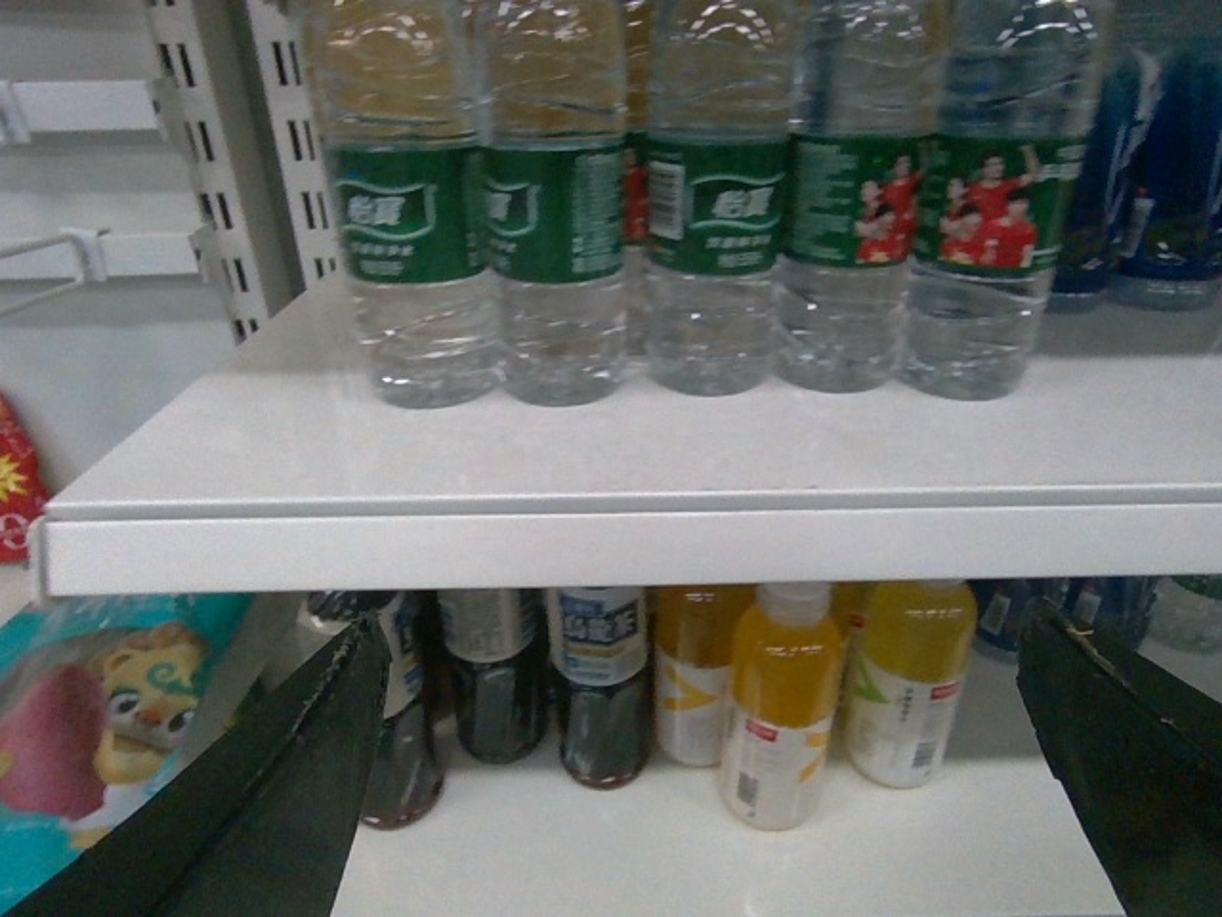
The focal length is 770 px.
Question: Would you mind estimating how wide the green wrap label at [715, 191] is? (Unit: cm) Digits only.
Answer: 5.8

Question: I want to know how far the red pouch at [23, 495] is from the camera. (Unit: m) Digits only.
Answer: 0.655

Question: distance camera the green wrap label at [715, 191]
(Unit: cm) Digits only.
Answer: 32.4

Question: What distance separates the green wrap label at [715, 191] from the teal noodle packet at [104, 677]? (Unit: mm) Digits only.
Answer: 469

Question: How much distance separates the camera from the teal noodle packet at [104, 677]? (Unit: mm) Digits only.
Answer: 482

